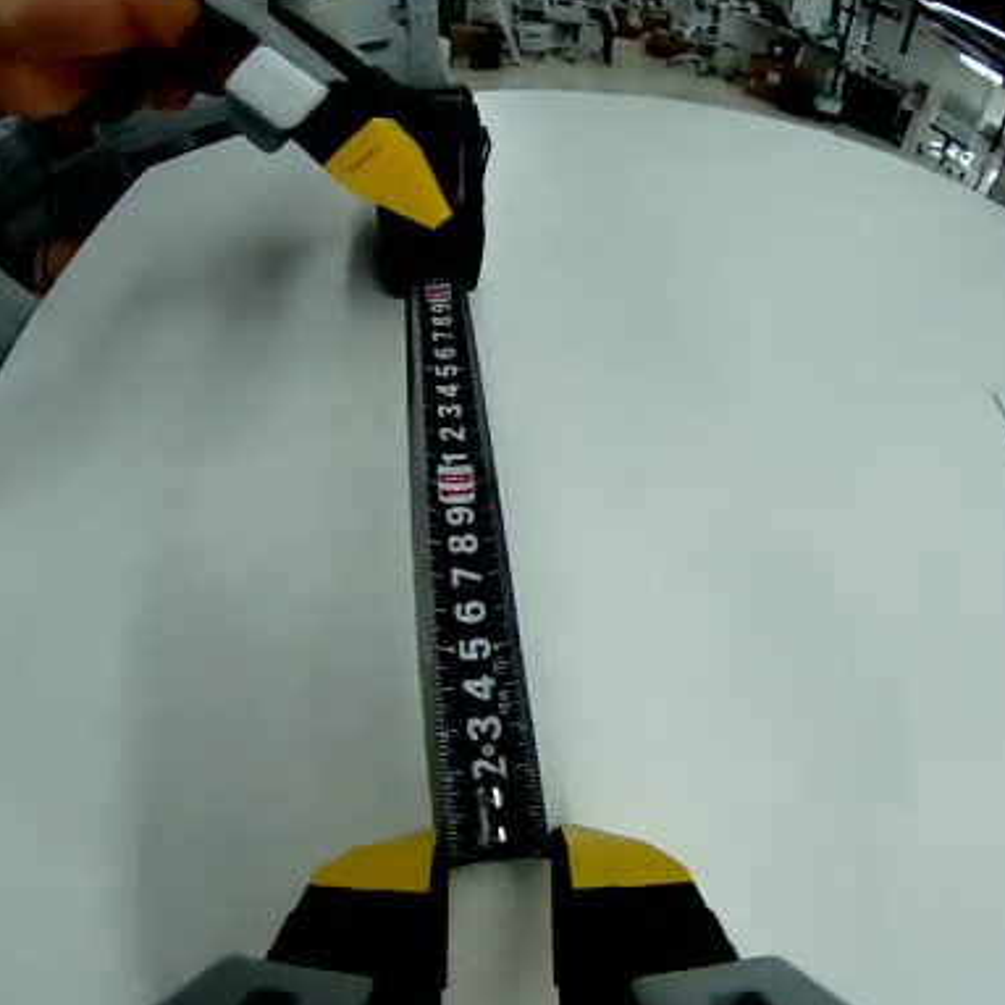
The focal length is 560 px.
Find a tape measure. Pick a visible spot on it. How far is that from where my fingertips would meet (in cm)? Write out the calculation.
Where the fingertips would meet: at (524, 825), depth ~ 12.5 cm
Tape measure: at (484, 762), depth ~ 11.9 cm
Ahead = object depth - fingertip depth = 11.9 - 12.5 = -0.6 cm
Right of the fingertips ~ -0.9 cm
Down from the fingertips ~ -1.9 cm
Distance = sqrt(ahead**2 + right**2 + down**2) = sqrt((-0.6)**2 + (-0.9)**2 + (-1.9)**2) = 2.2 cm
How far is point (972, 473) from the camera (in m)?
0.184
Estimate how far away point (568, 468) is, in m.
0.175
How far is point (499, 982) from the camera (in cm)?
10.9
